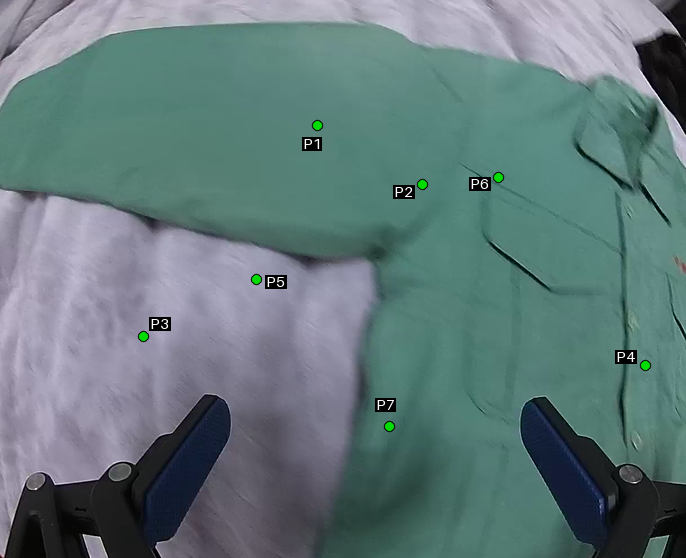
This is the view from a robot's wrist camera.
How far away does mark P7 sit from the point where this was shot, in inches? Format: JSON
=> {"value_in": 6.8}
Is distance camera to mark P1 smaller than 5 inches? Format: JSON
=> {"value": false}
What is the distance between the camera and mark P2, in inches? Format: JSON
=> {"value_in": 8.6}
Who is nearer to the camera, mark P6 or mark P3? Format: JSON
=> {"value": "mark P3"}
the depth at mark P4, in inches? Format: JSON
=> {"value_in": 8.7}
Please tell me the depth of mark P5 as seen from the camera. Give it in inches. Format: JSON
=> {"value_in": 7.9}
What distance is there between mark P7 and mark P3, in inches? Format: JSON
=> {"value_in": 6.0}
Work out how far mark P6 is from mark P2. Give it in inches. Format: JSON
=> {"value_in": 2.6}
